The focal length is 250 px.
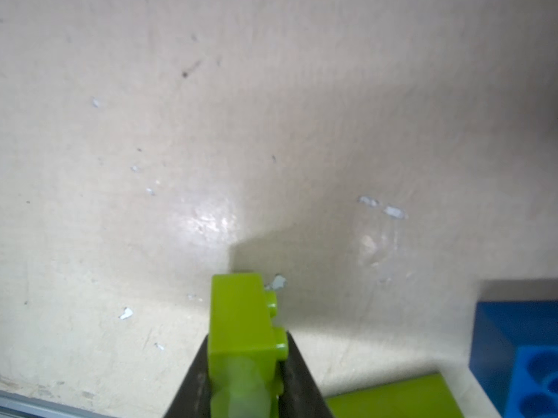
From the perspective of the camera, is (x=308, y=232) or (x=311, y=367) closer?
(x=308, y=232)

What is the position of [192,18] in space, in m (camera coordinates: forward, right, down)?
(0.078, -0.029, -0.058)

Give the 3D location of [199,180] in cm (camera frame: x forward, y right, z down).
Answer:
(9.6, -3.2, -1.1)

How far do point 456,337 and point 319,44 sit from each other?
115 mm

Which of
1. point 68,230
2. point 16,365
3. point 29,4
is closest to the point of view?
point 29,4

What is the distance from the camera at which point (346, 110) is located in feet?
0.28

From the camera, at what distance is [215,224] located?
10.1 centimetres

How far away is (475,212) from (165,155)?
11.2cm

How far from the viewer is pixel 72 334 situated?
0.429 feet

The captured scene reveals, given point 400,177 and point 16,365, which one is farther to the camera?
point 16,365

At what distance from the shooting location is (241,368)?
6.9 cm

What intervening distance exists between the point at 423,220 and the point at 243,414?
0.08m

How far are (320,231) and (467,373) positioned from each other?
0.09 m

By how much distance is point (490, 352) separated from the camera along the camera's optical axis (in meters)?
0.10

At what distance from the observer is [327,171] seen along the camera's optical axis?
92mm

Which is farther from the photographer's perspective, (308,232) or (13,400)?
(13,400)

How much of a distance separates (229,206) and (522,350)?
10.3 centimetres

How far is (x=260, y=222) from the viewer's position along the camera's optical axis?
0.328ft

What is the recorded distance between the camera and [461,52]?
0.08 meters

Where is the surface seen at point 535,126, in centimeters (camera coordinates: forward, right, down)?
(8.5, 7.5, -2.3)

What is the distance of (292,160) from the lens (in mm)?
92

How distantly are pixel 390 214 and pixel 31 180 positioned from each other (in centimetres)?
15.4

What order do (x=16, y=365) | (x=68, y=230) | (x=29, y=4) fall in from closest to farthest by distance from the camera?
(x=29, y=4) → (x=68, y=230) → (x=16, y=365)
